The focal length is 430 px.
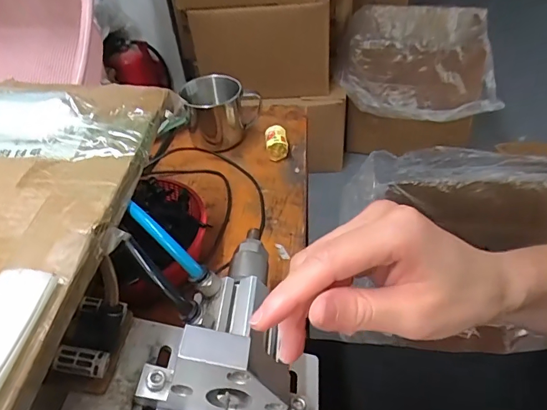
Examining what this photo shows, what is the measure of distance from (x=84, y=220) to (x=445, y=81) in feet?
4.269

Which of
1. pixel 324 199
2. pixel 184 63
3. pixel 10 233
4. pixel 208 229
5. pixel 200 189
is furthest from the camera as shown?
pixel 184 63

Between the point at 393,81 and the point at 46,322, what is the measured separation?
1.408 m

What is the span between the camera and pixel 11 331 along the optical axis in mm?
188

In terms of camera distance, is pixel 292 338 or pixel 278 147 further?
pixel 278 147

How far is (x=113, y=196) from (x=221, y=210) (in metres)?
0.203

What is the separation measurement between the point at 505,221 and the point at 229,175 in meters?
0.714

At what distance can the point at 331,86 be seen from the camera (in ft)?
5.383

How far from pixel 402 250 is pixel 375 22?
55.87 inches

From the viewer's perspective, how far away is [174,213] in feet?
1.322

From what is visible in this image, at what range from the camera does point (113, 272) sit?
0.911 feet

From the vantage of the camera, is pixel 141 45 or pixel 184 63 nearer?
pixel 141 45

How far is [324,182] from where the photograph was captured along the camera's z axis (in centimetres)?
149.7

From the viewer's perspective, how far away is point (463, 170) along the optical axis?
0.924 meters

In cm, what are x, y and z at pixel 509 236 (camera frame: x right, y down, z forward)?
(53.0, 7.0, 97.6)

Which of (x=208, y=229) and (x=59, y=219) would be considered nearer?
(x=59, y=219)

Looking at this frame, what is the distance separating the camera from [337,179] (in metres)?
1.513

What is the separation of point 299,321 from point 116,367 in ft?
0.475

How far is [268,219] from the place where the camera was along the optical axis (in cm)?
44.9

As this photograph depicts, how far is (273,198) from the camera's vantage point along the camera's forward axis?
0.468 meters

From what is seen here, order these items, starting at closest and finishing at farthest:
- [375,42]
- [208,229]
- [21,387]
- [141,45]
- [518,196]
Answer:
[21,387] → [208,229] → [518,196] → [375,42] → [141,45]

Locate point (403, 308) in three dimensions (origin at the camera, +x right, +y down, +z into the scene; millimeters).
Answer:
(57, 45, 190)

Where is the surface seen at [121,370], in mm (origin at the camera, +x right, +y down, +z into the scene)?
(-98, 106, 278)
